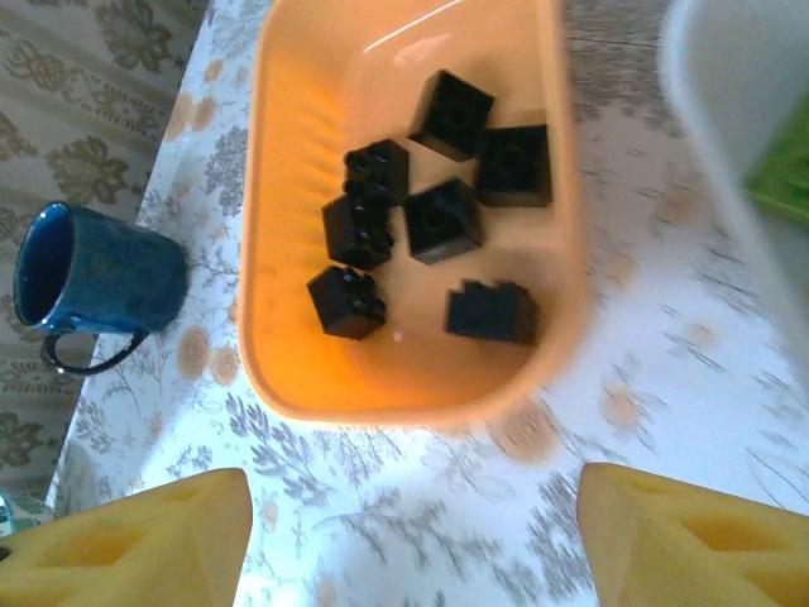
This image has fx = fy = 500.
How far forward is the white container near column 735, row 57, measured from the fingertips along where the gripper points? Answer in cm. Reply in plain English. -> Along the gripper's pointing direction, the white container lies ahead of the fingertips by 11.9 cm.
In the end effector's frame, what is the left/right and up/down move toward the white container? Answer in cm. Reply in plain English. -> Lining up the fingers on the white container means moving them 11.3 cm right and 7.7 cm up.
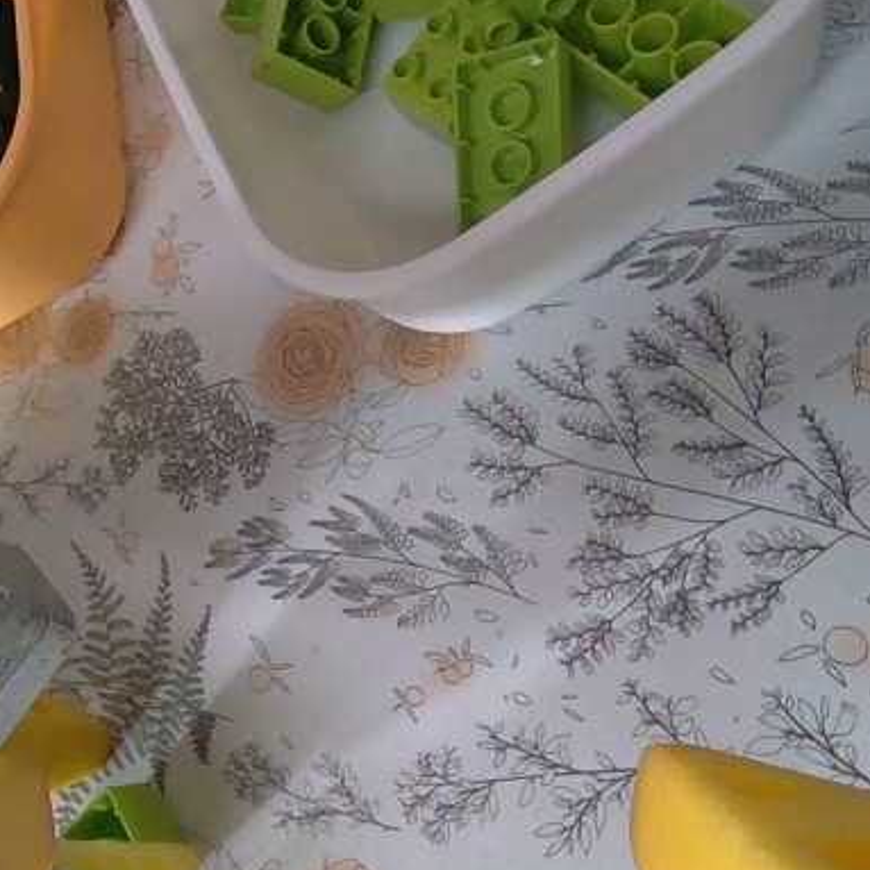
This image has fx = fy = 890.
How far forward is the white container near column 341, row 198, measured from the fingertips along where the gripper points? Answer in cm. Reply in plain English. -> Along the gripper's pointing direction, the white container lies ahead of the fingertips by 23.4 cm.
